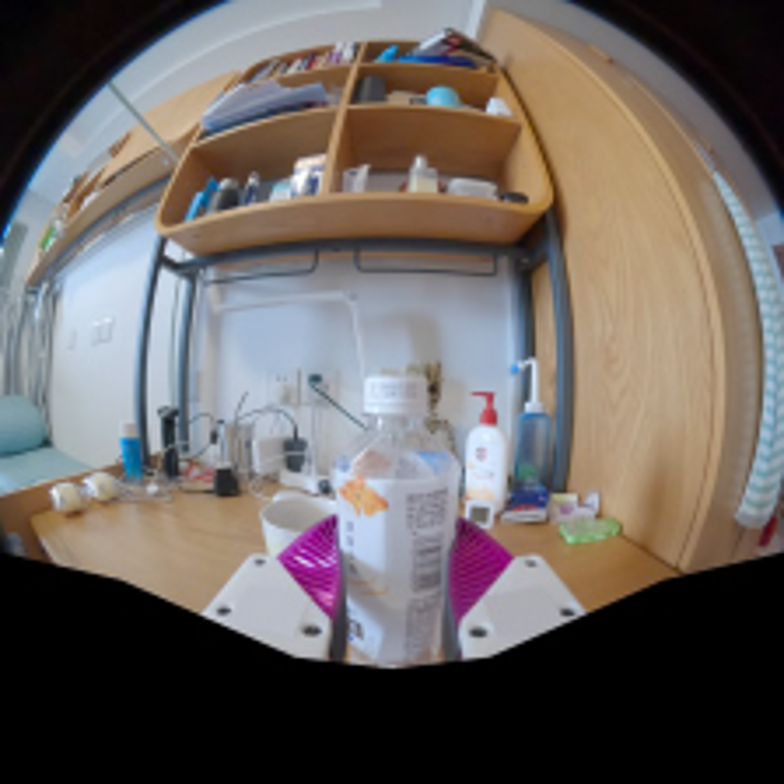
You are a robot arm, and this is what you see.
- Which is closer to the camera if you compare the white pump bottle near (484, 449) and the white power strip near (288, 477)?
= white pump bottle
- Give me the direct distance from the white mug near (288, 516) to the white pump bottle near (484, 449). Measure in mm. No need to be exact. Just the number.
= 291
